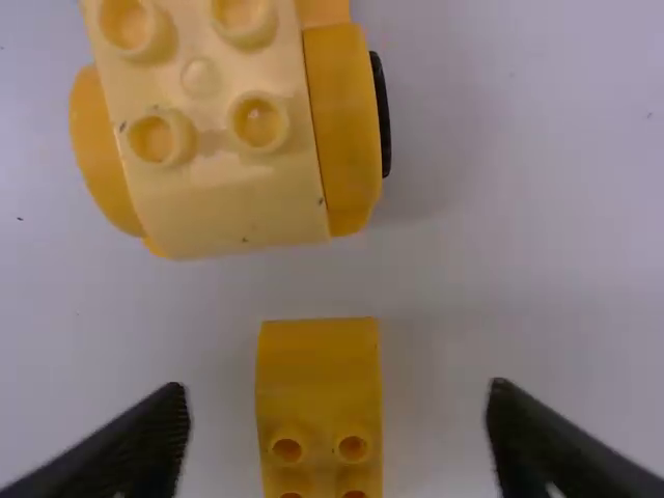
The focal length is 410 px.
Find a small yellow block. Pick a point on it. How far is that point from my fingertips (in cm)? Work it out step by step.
Where the fingertips would meet: pixel (336, 403), depth: about 9.5 cm
Small yellow block: pixel (319, 358), depth: about 9.9 cm
Ahead = object depth - fingertip depth = 9.9 - 9.5 = 0.4 cm
Right of the fingertips: about -0.4 cm
Down from the fingertips: about -0.9 cm
Distance = sqrt(ahead^2 + right^2 + down^2) = sqrt(0.4^2 + (-0.4)^2 + (-0.9)^2) = 1.1 cm
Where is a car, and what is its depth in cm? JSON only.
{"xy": [227, 197], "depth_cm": 6.6}
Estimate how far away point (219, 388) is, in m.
0.118
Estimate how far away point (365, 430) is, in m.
0.095
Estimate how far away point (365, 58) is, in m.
0.068
